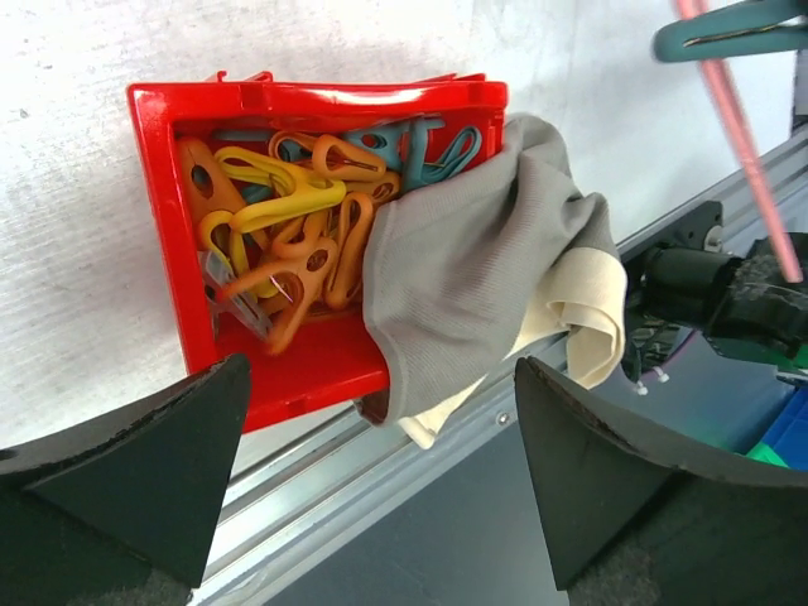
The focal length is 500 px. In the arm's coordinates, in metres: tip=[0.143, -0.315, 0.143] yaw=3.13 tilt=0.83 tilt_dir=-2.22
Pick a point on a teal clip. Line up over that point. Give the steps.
Teal clip: at (745, 28)
Spot straight below the gripper: (292, 309)
Gap right in the image ≈ 0.118 m
Gap up in the image ≈ 0.102 m
Image right, in the arm's axes = (cos(yaw), sin(yaw)) = (cos(3.13), sin(3.13)) = (-1.000, 0.012)
Image up, in the arm's axes = (-sin(yaw), cos(yaw)) = (-0.012, -1.000)
Move = gap right × image right + gap up × image up = 0.118 × (-1.000, 0.012) + 0.102 × (-0.012, -1.000) = (-0.119, -0.101) m
Target = tip + move = (0.143, -0.315) + (-0.119, -0.101) = (0.024, -0.416) m
Length of the move = √((-0.119)² + (-0.101)²) = 0.156 m
Lined up before the move (within 0.02 m)? 0.156 ≥ 0.02, so no
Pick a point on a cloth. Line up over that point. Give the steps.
Cloth: at (493, 259)
Spot straight below the gripper: (292, 309)
Gap right in the image ≈ 0.091 m
Gap up in the image ≈ 0.018 m
Image right, in the arm's axes = (cos(yaw), sin(yaw)) = (cos(3.13), sin(3.13)) = (-1.000, 0.012)
Image up, in the arm's axes = (-sin(yaw), cos(yaw)) = (-0.012, -1.000)
Move = gap right × image right + gap up × image up = 0.091 × (-1.000, 0.012) + 0.018 × (-0.012, -1.000) = (-0.091, -0.017) m
Target = tip + move = (0.143, -0.315) + (-0.091, -0.017) = (0.052, -0.332) m
Length of the move = √((-0.091)² + (-0.017)²) = 0.093 m
Lined up before the move (within 0.02 m)? 0.093 ≥ 0.02, so no
